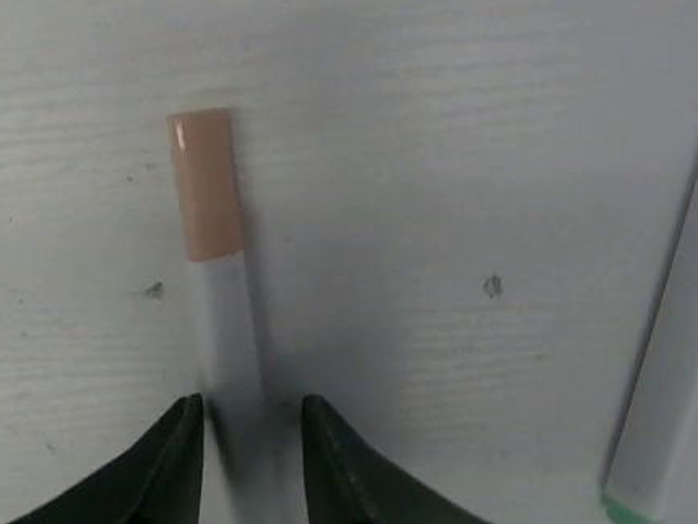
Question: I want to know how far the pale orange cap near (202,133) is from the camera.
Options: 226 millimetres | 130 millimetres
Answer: 130 millimetres

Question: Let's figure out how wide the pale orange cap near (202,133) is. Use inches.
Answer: 0.5 inches.

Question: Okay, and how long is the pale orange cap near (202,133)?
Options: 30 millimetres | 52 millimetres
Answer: 30 millimetres

